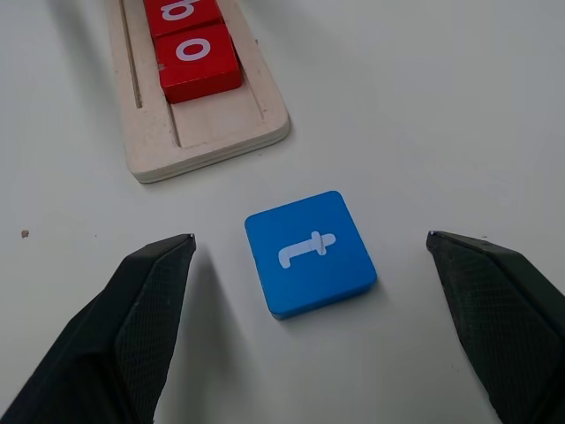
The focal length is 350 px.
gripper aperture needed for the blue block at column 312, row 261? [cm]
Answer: 3.1 cm
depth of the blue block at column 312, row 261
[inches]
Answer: 3.9 in
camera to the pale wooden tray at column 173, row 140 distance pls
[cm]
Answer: 13.1 cm
